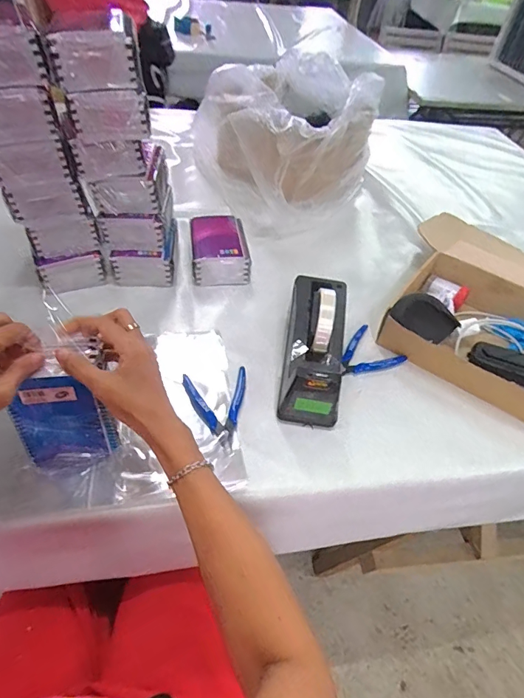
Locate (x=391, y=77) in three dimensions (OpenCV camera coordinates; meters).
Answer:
(0.497, -1.044, 1.597)

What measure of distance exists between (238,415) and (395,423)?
20.9 centimetres

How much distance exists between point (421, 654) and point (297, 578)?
0.351 m

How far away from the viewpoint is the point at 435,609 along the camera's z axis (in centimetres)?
111.5

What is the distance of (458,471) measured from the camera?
517 mm

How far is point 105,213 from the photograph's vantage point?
599 mm

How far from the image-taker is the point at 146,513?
0.450m

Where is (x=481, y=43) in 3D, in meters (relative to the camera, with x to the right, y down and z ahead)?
(1.078, -1.498, 2.041)

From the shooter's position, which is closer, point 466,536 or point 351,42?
point 466,536

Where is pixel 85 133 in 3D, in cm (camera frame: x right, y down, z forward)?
(-21.2, -26.0, 50.1)

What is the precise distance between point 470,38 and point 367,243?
1.959 m

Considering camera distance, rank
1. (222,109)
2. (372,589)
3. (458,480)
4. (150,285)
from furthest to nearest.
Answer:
(372,589) → (222,109) → (150,285) → (458,480)

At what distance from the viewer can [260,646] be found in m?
0.304

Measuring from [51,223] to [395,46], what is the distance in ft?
7.126

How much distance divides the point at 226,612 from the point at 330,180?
2.626 feet

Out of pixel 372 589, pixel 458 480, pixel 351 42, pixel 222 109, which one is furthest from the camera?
pixel 351 42

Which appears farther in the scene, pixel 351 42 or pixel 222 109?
pixel 351 42

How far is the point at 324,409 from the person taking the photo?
1.694 feet

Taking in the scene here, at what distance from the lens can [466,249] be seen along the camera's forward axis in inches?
30.68

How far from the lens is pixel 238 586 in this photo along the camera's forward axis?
33.2 centimetres

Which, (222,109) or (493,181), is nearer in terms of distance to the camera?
(222,109)

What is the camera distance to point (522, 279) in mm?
758

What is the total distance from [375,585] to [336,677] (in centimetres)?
24.0
